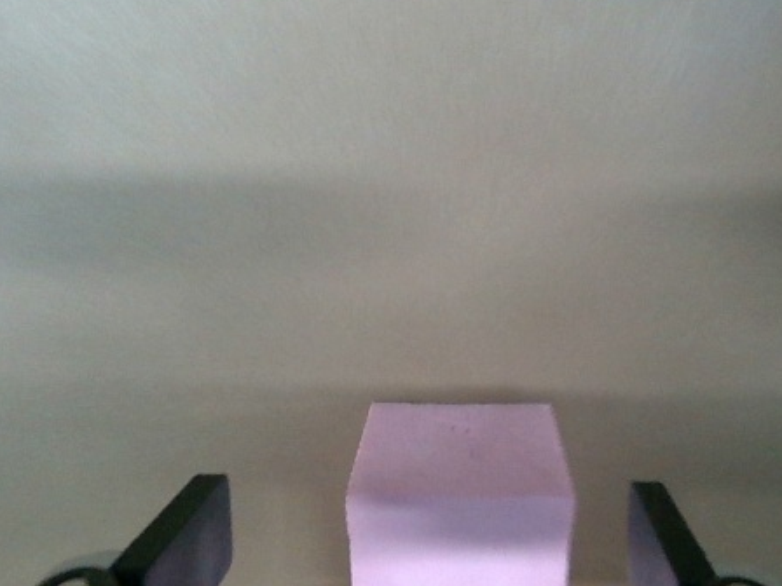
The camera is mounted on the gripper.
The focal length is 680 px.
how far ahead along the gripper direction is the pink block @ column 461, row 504 2cm
